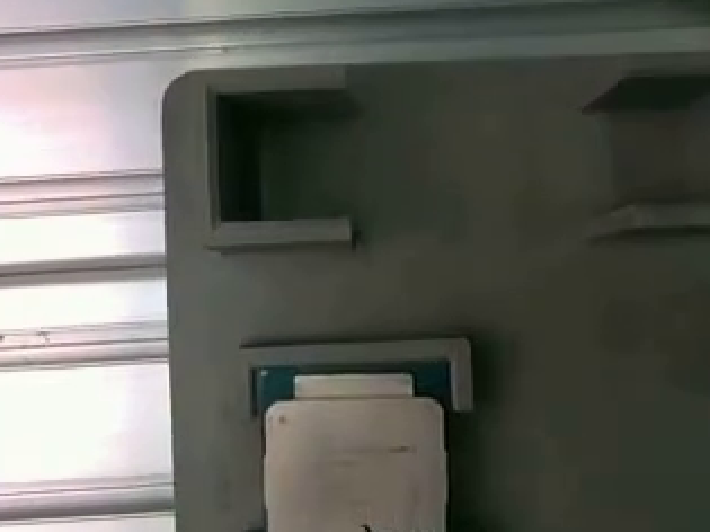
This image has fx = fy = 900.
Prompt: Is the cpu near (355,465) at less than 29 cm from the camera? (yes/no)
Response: Yes

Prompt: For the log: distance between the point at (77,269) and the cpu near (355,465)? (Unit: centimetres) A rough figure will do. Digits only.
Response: 9

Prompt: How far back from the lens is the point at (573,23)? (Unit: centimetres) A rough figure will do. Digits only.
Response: 24

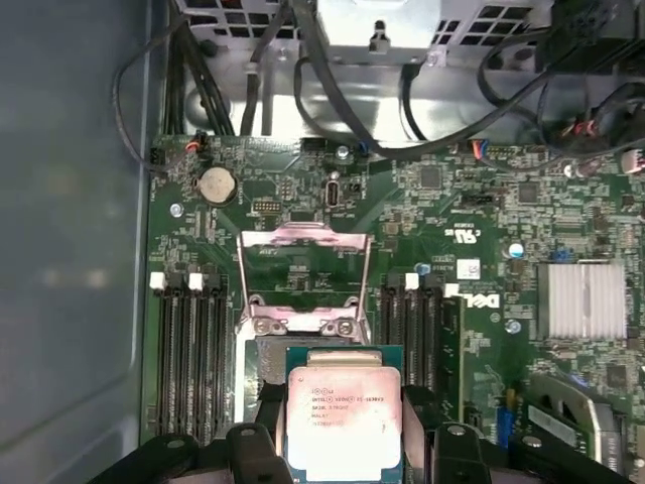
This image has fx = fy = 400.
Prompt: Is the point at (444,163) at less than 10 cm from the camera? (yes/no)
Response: No

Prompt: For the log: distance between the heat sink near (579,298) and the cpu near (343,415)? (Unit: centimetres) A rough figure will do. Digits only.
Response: 16

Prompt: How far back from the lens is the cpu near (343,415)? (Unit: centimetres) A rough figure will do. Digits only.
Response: 15

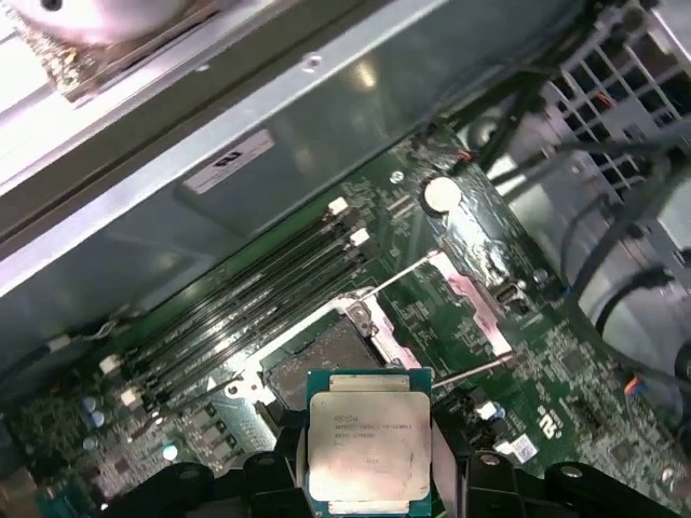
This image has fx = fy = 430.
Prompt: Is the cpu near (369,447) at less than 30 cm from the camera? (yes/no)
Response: Yes

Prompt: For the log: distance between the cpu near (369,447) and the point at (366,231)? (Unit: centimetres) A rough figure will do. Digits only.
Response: 13

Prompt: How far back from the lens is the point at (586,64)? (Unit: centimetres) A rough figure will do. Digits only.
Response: 22

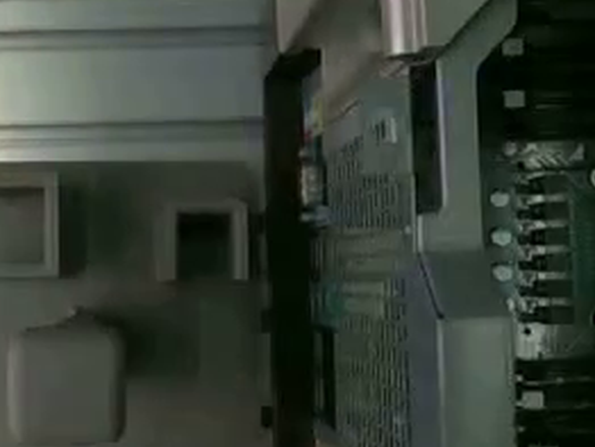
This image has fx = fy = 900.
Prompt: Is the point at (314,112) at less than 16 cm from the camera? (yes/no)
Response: No

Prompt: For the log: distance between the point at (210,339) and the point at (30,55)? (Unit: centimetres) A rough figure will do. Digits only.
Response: 14

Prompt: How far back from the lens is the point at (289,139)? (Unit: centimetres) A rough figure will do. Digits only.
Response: 36

